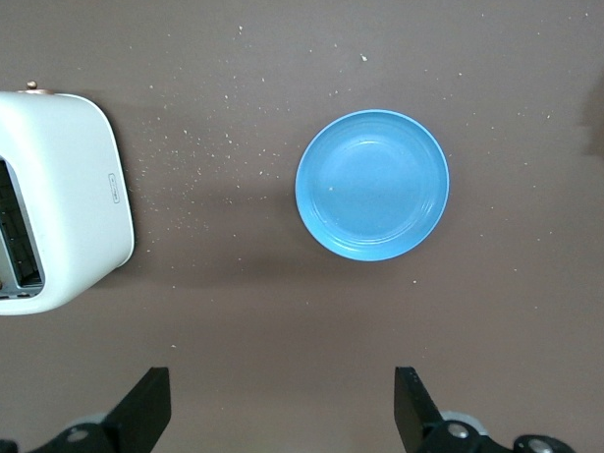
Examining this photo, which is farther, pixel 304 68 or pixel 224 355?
pixel 224 355

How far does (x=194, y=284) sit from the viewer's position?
1.838 ft

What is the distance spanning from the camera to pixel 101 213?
0.448m

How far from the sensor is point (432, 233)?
531mm

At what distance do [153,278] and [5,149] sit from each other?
0.262 metres

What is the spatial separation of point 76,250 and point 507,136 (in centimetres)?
53.3

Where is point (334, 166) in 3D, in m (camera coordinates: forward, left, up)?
(0.499, -0.043, 0.078)

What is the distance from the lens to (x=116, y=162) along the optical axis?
1.605ft

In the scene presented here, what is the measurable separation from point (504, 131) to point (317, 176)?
250 millimetres

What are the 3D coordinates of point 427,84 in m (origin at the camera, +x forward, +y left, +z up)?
(0.477, -0.159, 0.179)

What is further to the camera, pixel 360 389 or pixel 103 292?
pixel 360 389

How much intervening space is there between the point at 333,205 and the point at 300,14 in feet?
0.783

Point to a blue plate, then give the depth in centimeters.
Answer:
(372,185), 50.5 centimeters

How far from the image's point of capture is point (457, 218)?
0.524 metres

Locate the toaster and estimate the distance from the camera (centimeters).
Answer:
(60, 227), 37.9 centimeters

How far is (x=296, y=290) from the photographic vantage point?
1.836 ft

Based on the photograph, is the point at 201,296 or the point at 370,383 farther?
the point at 370,383

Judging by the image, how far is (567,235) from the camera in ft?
1.729

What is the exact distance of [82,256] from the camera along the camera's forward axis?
409 millimetres
